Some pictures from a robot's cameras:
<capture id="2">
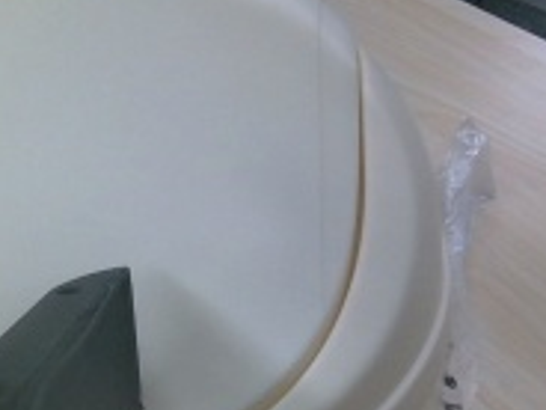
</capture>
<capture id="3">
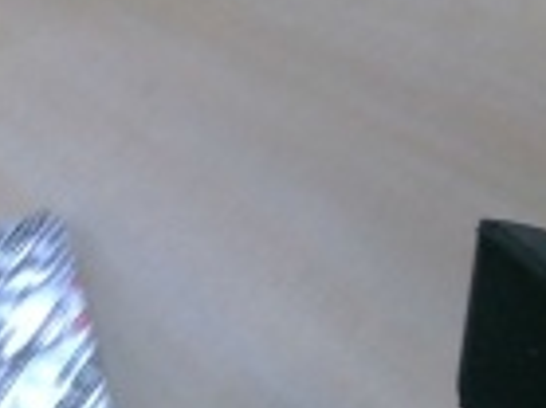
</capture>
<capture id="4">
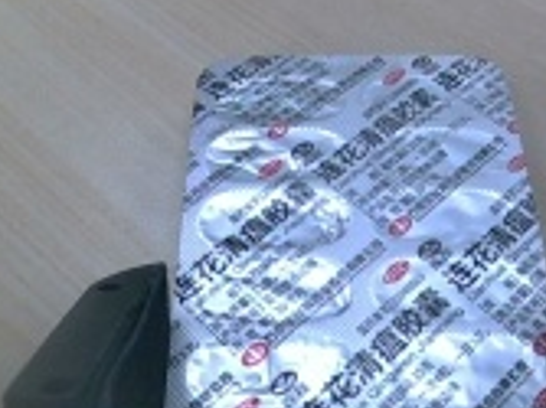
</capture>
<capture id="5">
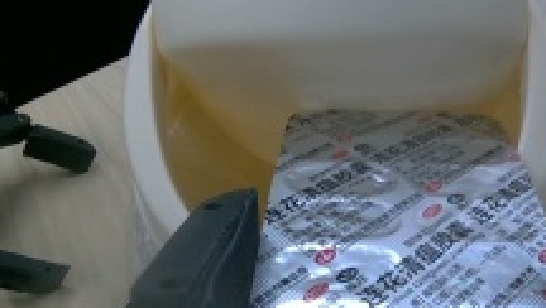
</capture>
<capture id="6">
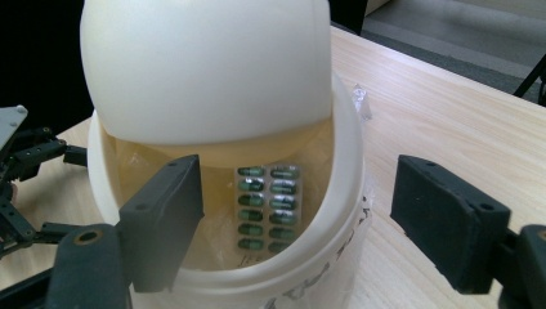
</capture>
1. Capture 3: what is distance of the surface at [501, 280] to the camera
0.097 meters, roughly.
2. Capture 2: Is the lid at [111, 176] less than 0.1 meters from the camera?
Nope
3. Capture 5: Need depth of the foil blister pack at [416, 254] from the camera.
Roughly 0.090 meters from the viewpoint.
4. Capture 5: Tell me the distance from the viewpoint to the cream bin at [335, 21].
Estimated at 0.128 meters.
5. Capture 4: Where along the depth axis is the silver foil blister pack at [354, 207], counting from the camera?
The camera is 0.102 meters from the silver foil blister pack at [354, 207].
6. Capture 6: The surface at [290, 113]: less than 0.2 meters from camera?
Yep
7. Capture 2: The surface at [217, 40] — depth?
Depth: 0.138 meters.
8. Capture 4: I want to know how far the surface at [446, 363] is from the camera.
Looks like 0.089 meters.
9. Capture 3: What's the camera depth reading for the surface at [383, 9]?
Maybe 0.204 meters.
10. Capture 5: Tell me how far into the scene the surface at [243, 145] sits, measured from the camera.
Its depth is about 0.174 meters.
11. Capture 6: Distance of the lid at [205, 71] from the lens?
About 0.106 meters from the camera.
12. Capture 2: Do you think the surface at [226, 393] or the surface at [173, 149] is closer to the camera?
The surface at [226, 393] is in front.
